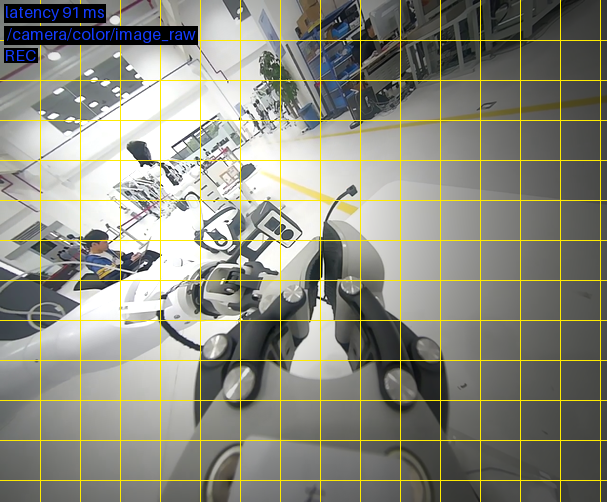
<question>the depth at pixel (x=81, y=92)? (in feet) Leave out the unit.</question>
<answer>15.8</answer>
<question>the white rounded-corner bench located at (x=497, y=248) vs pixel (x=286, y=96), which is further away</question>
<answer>pixel (x=286, y=96)</answer>
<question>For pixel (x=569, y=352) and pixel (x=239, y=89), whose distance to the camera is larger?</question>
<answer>pixel (x=239, y=89)</answer>
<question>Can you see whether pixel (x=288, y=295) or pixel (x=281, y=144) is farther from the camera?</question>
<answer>pixel (x=281, y=144)</answer>
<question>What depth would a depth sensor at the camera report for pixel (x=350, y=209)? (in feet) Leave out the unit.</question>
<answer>6.7</answer>
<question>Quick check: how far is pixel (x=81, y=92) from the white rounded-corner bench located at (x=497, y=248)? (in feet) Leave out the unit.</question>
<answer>26.4</answer>
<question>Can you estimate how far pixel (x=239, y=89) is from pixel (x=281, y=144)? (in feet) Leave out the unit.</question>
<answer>6.5</answer>
